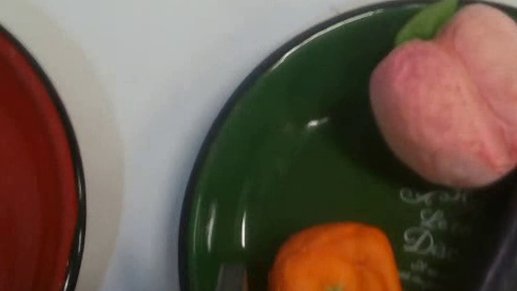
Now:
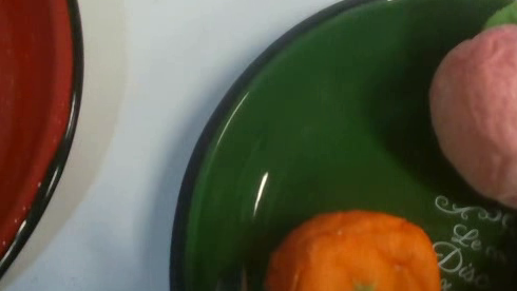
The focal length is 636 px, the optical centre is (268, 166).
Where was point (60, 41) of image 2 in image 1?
[58, 145]
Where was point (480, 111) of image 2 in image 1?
[401, 120]
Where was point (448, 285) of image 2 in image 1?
[425, 264]
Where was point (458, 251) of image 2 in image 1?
[428, 233]
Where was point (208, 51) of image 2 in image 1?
[183, 113]
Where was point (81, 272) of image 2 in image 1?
out of view
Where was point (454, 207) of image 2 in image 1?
[417, 195]
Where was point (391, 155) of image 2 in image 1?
[354, 163]
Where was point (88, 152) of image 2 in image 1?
[105, 222]
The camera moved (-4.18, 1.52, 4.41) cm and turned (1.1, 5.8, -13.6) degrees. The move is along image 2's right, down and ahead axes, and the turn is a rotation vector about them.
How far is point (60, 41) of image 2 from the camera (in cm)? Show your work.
Same point in image 1: (58, 145)
Lens distortion: small
Without the rotation = (58, 145) rotated by (-1.1, -5.8, 13.6) degrees = (-5, 98)
Disparity in x = -5 - 60 = -65 px
Pixels from centre = -5 - 268 = -273 px
Depth = (focal length × move right - pixels from centre × move ahead) / disparity = (636 × (-4.18) - (-273) × 4.41) / (-65) = (-2658.48 - (-1203.93)) / (-65) = -1454.55 / (-65) = 22.4 cm
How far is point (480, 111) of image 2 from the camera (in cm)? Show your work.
Same point in image 1: (401, 120)
Lens distortion: small
Without the rotation = (401, 120) rotated by (-1.1, -5.8, 13.6) degrees = (341, 157)
Disparity in x = 341 - 480 = -139 px
Pixels from centre = 341 - 268 = 73 px
Depth = (focal length × move right - pixels from centre × move ahead) / disparity = (636 × (-4.18) - 73 × 4.41) / (-139) = (-2658.48 - 321.93) / (-139) = -2980.41 / (-139) = 21.4 cm
